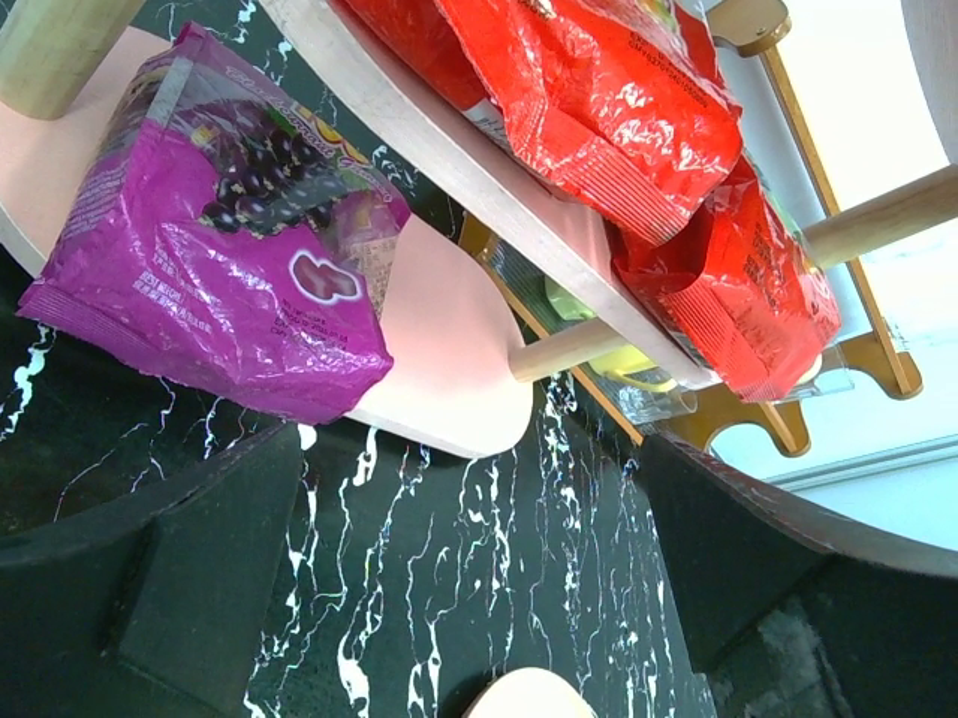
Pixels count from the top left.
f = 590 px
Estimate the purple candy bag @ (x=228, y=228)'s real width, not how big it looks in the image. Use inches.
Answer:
5.1 inches
